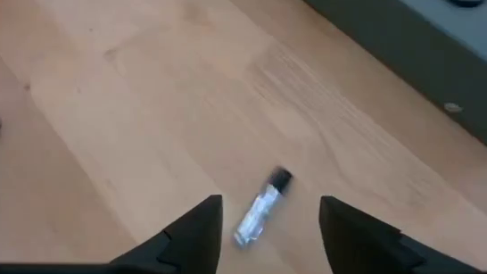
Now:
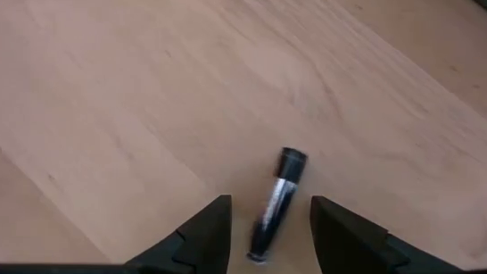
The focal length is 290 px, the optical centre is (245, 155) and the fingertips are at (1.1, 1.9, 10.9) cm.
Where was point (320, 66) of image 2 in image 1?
[323, 128]
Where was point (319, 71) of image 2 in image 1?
[321, 131]
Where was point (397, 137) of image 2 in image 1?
[375, 181]
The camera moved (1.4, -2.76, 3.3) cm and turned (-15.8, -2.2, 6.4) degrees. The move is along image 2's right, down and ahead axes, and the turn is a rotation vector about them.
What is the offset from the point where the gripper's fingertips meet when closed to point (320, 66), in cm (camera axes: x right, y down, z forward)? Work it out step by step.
Same point in image 1: (323, 128)
Lens distortion: small
With the camera's turn undone = (323, 128) rotated by (15.8, 2.2, -6.4) degrees = (333, 32)
Parallax in y = 32 - 66 = -34 px
Pixels from centre = 32 - 155 = -123 px
Depth = (focal length * move down - pixels from centre * move ahead) / parallax = (290 * (-2.76) - (-123) * 3.3) / (-34) = (-800.4 - (-405.9)) / (-34) = -394.5 / (-34) = 11.6 cm
Right of the camera = (x - centre x) * depth / focal length = (320 - 245) * 11.6 / 290 = 3.0 cm
Down from the camera = (y - centre y) * depth / focal length = (66 - 155) * 11.6 / 290 = -3.6 cm
Offset = (right, down, depth) - fingertips = (3.0, -3.6, 11.6) - (1.1, 1.9, 10.9) = (1.9, -5.5, 0.7) cm
Between the fingers? no
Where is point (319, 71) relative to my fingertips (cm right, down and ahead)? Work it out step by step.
Same point in image 1: (321, 131)
Lens distortion: small
With the camera's turn undone = (321, 131) rotated by (15.8, 2.2, -6.4) degrees = (331, 36)
Parallax in y = 36 - 71 = -35 px
Pixels from centre = 36 - 155 = -119 px
Depth = (focal length * move down - pixels from centre * move ahead) / parallax = (290 * (-2.76) - (-119) * 3.3) / (-35) = (-800.4 - (-392.7)) / (-35) = -407.7 / (-35) = 11.6 cm
Right of the camera = (x - centre x) * depth / focal length = (319 - 245) * 11.6 / 290 = 3.0 cm
Down from the camera = (y - centre y) * depth / focal length = (71 - 155) * 11.6 / 290 = -3.4 cm
Offset = (right, down, depth) - fingertips = (3.0, -3.4, 11.6) - (1.1, 1.9, 10.9) = (1.9, -5.3, 0.7) cm
Between the fingers? no
